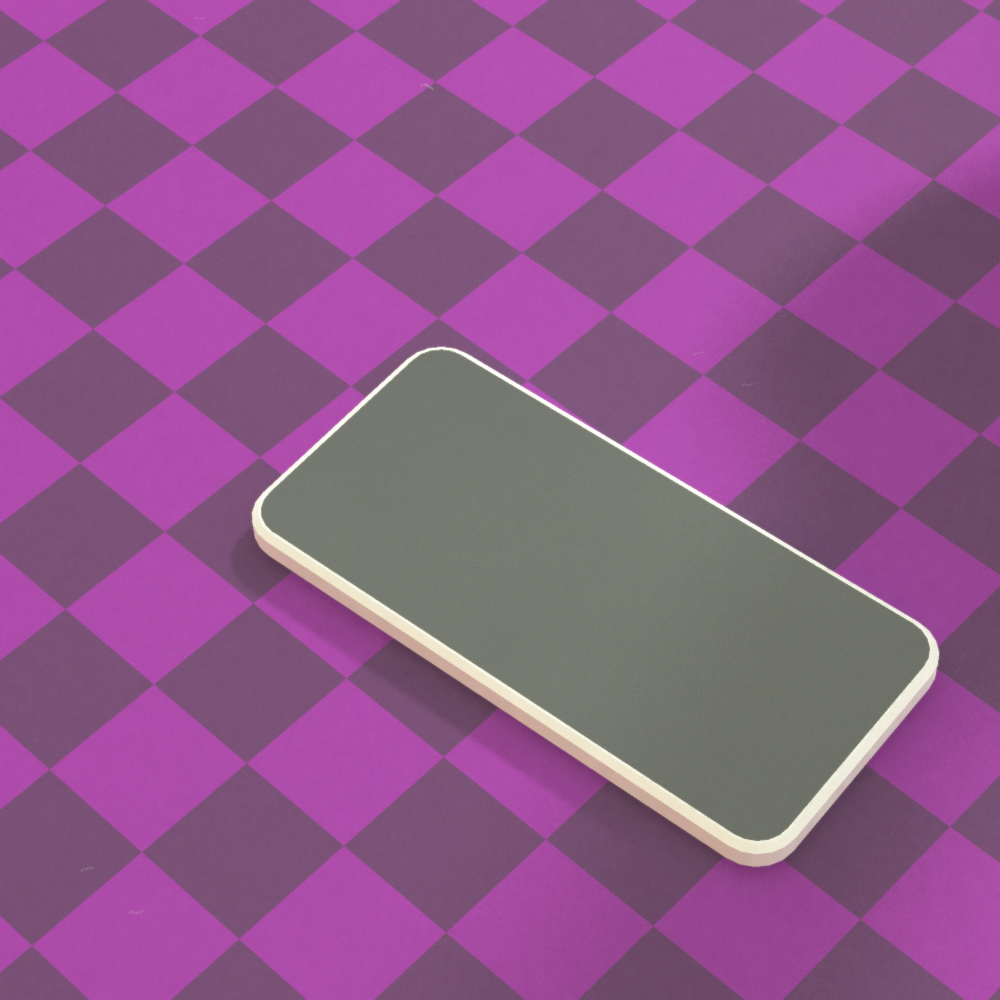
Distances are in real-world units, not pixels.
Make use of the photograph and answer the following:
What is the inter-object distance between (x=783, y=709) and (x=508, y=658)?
2.28 inches

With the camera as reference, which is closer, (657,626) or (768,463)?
(657,626)

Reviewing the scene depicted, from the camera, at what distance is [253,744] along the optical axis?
1.745 ft

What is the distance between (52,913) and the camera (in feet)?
1.668

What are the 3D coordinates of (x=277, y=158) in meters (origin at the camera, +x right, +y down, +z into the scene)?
(-0.056, -0.085, 0.639)

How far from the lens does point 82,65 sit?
66.2cm

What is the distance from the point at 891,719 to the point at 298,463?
5.62 inches

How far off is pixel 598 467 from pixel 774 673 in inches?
2.59

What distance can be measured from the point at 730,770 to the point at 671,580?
0.160ft

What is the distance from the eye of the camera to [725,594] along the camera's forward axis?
54.3 centimetres

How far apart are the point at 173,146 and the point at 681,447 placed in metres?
0.159

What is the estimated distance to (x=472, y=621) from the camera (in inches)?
21.26

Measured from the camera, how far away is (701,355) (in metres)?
0.596

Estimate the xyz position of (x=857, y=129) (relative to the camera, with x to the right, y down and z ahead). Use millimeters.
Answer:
(90, -93, 641)

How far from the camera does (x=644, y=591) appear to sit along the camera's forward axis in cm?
54.4

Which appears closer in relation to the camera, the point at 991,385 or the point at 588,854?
the point at 588,854

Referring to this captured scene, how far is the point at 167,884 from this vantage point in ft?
1.679

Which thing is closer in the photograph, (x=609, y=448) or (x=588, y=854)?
(x=588, y=854)

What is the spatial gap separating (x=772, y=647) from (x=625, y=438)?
71mm

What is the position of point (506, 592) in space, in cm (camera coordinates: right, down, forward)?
(0.1, 2.0, 54.5)

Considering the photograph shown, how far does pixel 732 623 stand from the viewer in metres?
0.538
